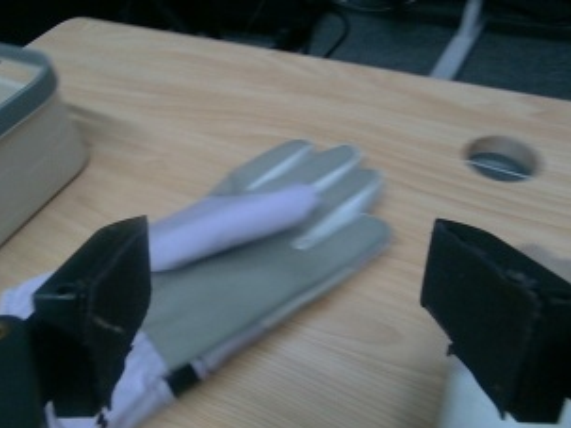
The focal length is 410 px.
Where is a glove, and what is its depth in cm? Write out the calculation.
Position in the image: (225, 296)
Endpoints: (154, 225), (242, 347)
Size in pixels = sqrt((242 - 154)^2 + (347 - 225)^2) = 150 px
Actual size: about 8.7 cm
Distance = focal length * actual size / size in pixels = 410 * 8.7 / 150 = 23.8 cm
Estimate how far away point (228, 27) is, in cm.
153.3
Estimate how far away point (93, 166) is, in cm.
34.8
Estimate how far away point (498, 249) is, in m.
0.08
